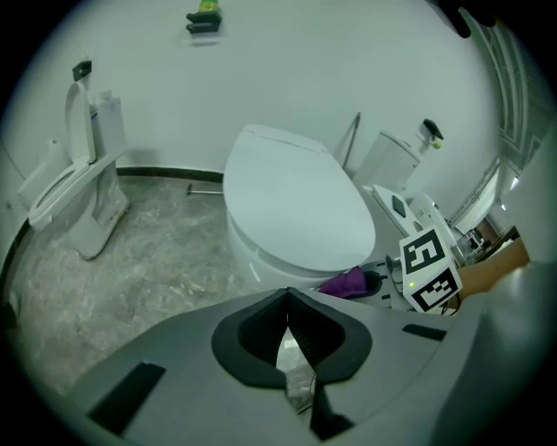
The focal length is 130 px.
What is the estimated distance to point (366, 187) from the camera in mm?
714

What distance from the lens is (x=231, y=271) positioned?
58.8cm

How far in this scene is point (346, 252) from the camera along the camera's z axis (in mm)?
213

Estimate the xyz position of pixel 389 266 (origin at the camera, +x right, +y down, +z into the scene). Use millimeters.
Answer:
(160, 68, 163)

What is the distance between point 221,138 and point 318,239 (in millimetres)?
946

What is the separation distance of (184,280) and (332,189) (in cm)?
69.1

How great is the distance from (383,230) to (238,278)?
74.7 cm

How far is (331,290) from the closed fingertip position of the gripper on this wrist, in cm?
13.5

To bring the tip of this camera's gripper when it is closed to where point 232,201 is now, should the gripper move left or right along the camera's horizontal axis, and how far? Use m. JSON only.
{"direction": "left", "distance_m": 0.092}

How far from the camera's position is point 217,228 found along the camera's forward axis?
722 mm

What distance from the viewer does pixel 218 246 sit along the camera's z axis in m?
0.65

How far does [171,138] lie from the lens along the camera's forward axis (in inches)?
26.76

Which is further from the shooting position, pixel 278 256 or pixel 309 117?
pixel 309 117

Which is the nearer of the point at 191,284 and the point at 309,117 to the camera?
the point at 191,284

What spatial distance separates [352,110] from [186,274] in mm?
1370

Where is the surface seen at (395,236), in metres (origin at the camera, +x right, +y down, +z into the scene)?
(0.523, 0.067, 0.507)

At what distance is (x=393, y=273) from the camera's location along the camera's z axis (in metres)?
0.15

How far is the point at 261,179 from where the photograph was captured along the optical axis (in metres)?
0.27

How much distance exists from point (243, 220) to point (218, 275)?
1.656ft

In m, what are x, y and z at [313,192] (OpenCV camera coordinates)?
(0.069, -0.068, 0.295)

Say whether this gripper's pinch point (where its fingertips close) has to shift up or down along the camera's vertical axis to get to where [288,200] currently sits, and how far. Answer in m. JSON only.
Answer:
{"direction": "up", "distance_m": 0.095}

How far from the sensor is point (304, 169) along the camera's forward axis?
1.188 feet

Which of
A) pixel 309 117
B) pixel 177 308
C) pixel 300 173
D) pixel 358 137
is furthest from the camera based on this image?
pixel 358 137

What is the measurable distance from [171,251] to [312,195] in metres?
0.72

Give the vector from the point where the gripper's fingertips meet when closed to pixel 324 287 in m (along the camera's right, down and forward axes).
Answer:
(0.063, 0.062, 0.103)

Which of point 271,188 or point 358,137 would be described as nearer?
point 271,188

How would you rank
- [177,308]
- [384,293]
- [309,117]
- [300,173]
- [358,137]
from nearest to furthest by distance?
[384,293] < [300,173] < [177,308] < [309,117] < [358,137]
